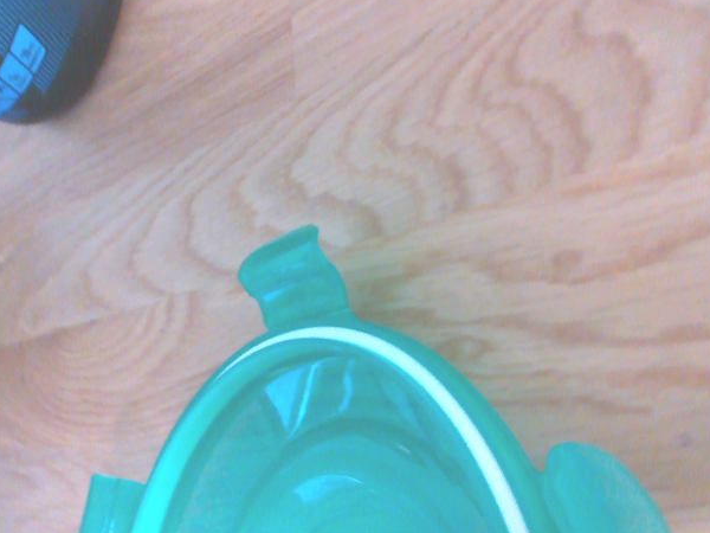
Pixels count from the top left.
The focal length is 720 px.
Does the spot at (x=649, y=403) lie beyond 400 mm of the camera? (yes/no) no
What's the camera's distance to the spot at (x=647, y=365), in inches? 6.0
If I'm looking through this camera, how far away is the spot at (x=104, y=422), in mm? 294
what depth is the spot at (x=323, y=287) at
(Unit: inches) 8.5
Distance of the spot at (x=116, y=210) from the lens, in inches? 12.0
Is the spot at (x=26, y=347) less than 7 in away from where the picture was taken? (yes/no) no
